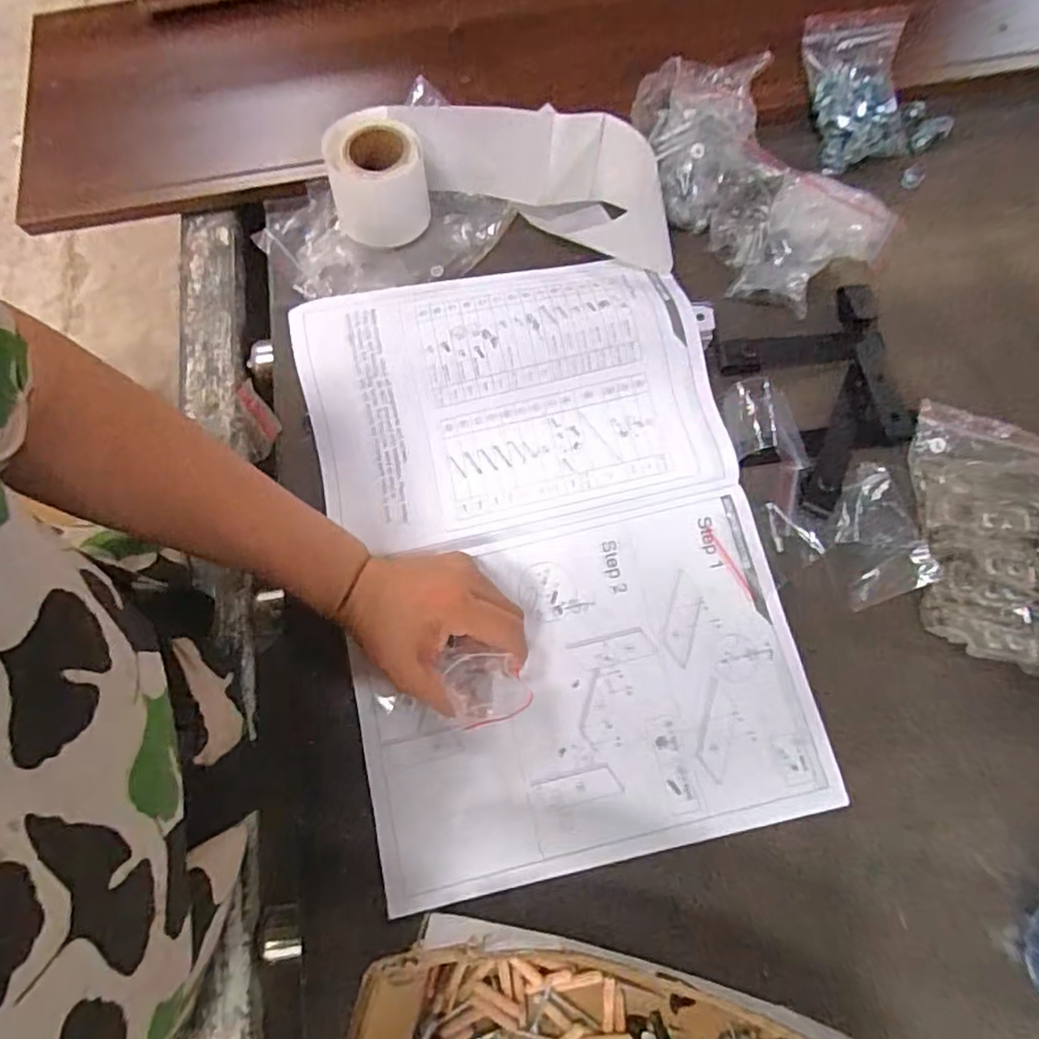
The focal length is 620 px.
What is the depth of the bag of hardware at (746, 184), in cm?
47.4
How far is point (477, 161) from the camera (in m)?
0.432
